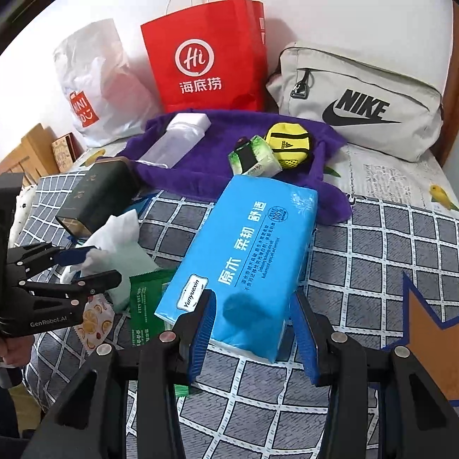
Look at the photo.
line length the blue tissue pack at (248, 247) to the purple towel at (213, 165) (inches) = 7.8
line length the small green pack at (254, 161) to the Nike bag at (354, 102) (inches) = 8.5
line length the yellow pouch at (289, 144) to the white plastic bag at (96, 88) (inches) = 16.4
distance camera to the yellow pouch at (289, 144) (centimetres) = 29.8
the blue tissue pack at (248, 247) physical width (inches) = 3.5
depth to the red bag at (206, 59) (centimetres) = 29.7
